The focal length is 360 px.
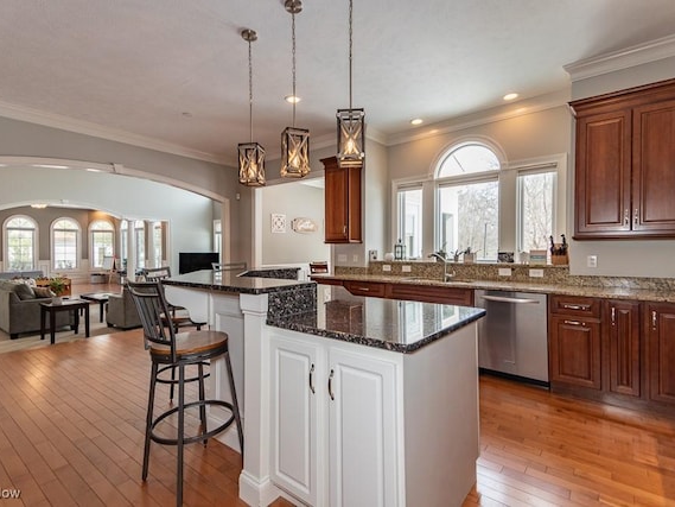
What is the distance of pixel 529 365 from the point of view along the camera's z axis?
333 centimetres

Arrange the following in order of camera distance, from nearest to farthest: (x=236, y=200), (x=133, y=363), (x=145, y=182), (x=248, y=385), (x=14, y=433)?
1. (x=248, y=385)
2. (x=14, y=433)
3. (x=133, y=363)
4. (x=236, y=200)
5. (x=145, y=182)

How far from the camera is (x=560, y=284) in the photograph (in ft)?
11.7

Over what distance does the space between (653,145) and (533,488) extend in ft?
8.97

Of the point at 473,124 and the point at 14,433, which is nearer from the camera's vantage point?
the point at 14,433

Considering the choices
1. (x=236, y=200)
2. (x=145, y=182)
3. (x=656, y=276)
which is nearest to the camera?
(x=656, y=276)

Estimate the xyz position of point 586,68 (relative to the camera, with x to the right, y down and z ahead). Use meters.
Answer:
(2.19, -1.63, 3.20)

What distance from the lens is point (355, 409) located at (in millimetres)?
1456

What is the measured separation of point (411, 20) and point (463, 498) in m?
2.96

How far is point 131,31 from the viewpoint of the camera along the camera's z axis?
2.62 meters

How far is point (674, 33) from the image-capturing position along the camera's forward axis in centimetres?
276

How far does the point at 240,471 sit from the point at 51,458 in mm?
1211

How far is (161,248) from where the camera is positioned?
1169 centimetres

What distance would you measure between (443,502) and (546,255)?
120 inches

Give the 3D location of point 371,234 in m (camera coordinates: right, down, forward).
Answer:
(0.47, -0.26, 4.95)

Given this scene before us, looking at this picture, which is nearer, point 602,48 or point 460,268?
point 602,48

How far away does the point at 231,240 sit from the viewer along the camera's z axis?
653cm

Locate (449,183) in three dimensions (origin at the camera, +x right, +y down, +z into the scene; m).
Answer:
(1.45, -0.91, 4.70)

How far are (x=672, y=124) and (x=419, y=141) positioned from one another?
262 centimetres

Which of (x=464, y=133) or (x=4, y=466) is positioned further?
(x=464, y=133)

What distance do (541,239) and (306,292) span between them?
3.23 meters

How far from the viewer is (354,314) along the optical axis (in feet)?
6.08

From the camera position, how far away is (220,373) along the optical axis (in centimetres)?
252
